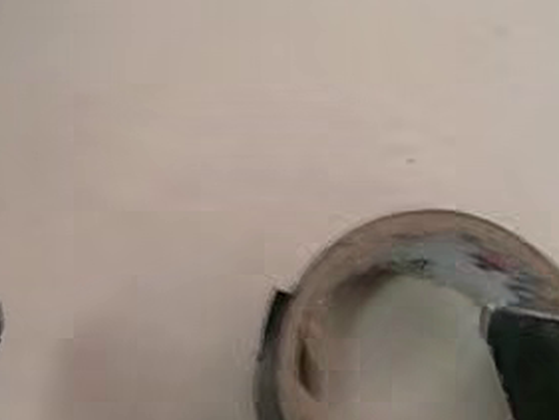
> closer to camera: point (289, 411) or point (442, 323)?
Between point (289, 411) and point (442, 323), the one closer to the camera is point (289, 411).
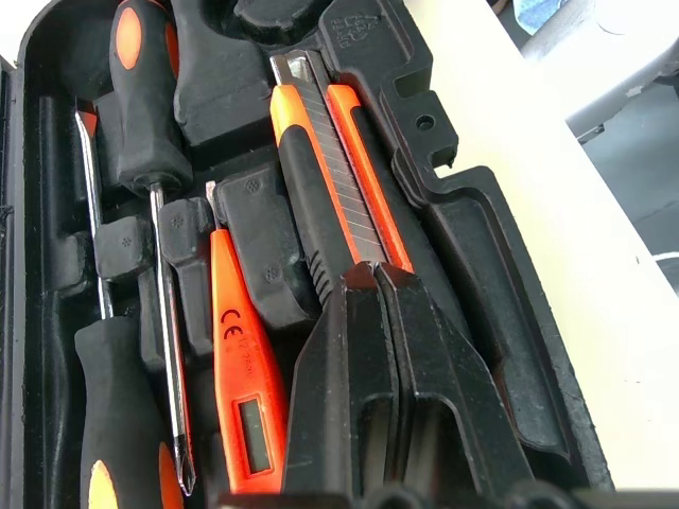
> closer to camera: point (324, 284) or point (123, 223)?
Between point (324, 284) and point (123, 223), the one closer to the camera is point (324, 284).
